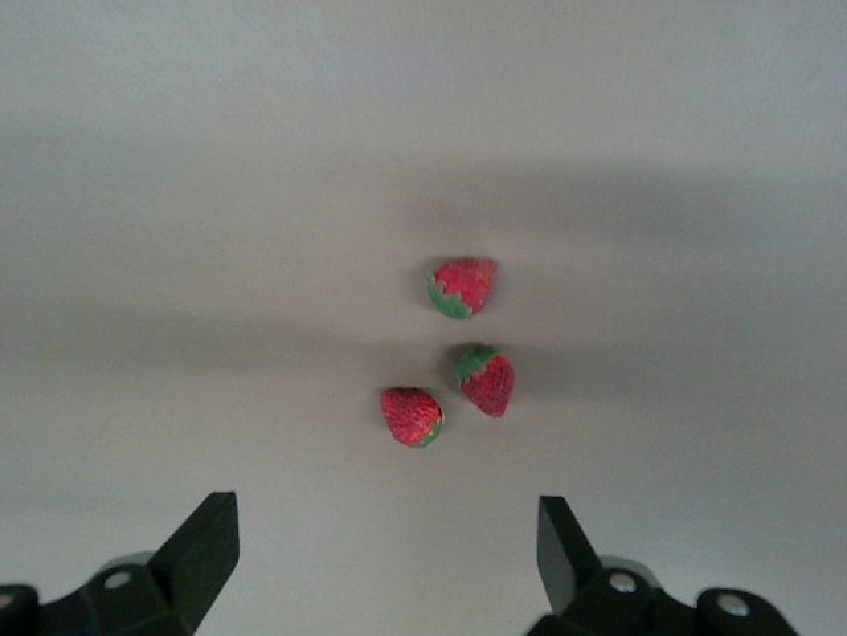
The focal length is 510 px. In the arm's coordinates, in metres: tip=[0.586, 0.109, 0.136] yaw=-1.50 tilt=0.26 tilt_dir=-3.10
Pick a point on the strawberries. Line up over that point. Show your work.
Strawberries: pixel (487, 380)
Spot straight below the gripper: (406, 337)
Error right in the picture ≈ 0.043 m
Error up in the picture ≈ -0.015 m
Picture right, in the arm's axes = (cos(yaw), sin(yaw)) = (cos(-1.50), sin(-1.50)) = (0.071, -0.997)
Picture up, in the arm's axes = (-sin(yaw), cos(yaw)) = (0.997, 0.071)
Move = error right × picture right + error up × picture up = 0.043 × (0.071, -0.997) + (-0.015) × (0.997, 0.071) = (-0.012, -0.044) m
New position = tip + move = (0.586, 0.109) + (-0.012, -0.044) = (0.574, 0.065) m
Distance to move = √((-0.012)² + (-0.044)²) = 0.046 m
Already lined up (within 0.02 m)? 0.046 ≥ 0.02, so no
